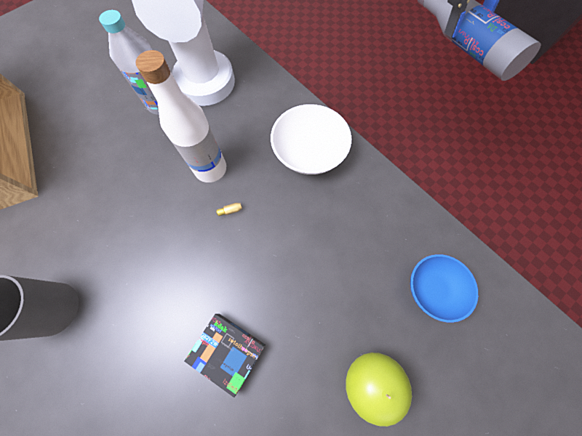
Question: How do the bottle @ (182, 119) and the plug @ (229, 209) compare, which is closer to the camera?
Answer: bottle

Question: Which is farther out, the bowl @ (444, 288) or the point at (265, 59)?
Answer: point at (265, 59)

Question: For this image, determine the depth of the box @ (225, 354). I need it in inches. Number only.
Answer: 15.4

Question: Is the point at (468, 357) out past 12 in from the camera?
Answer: Yes

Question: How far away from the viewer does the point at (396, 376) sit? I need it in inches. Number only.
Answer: 13.5

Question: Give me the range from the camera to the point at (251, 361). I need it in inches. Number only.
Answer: 15.3

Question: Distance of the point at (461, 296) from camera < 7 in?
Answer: No

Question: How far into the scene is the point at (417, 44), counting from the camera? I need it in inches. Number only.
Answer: 63.8

